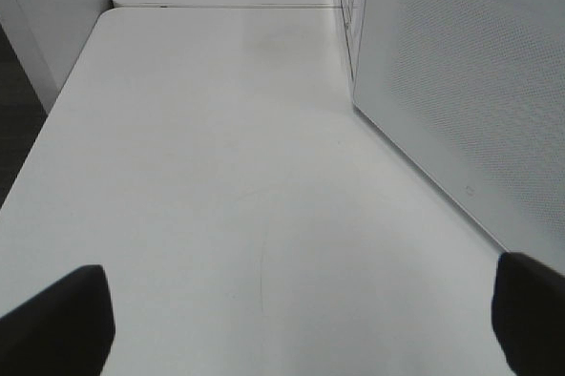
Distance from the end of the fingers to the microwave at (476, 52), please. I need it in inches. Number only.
11.5
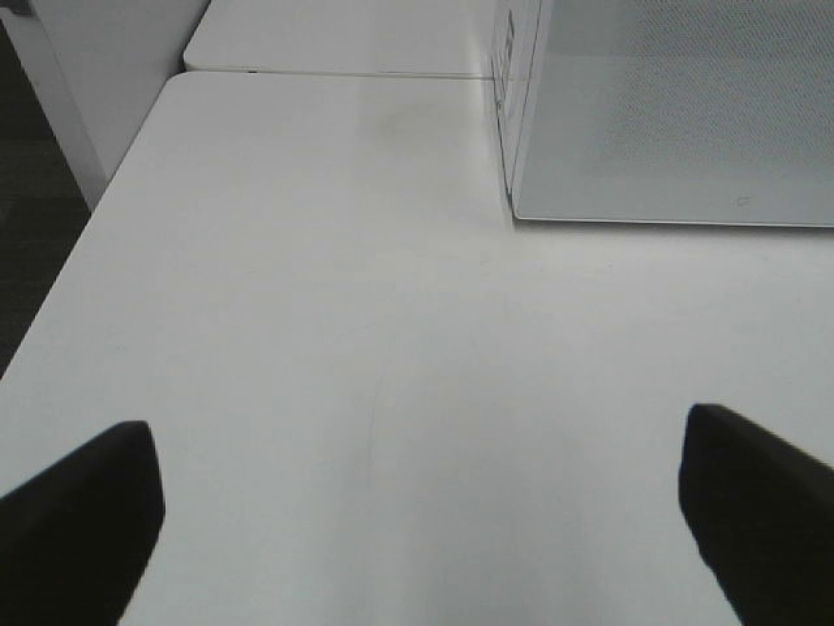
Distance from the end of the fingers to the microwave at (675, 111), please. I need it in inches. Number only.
15.9
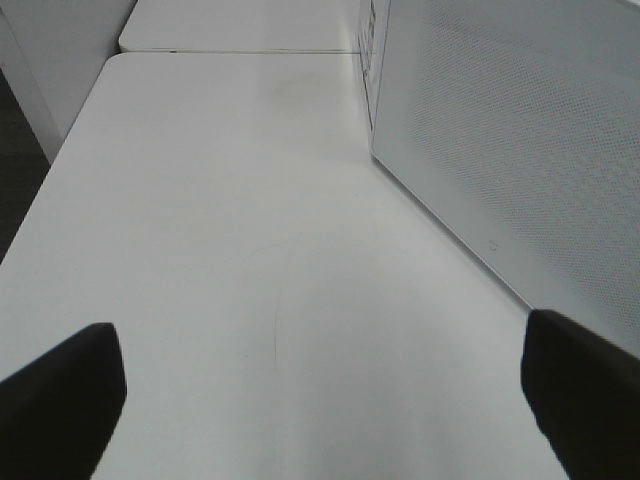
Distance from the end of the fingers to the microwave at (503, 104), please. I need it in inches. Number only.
11.4
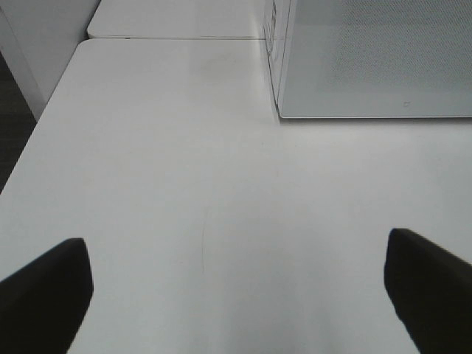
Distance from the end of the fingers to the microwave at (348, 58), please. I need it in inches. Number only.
15.8
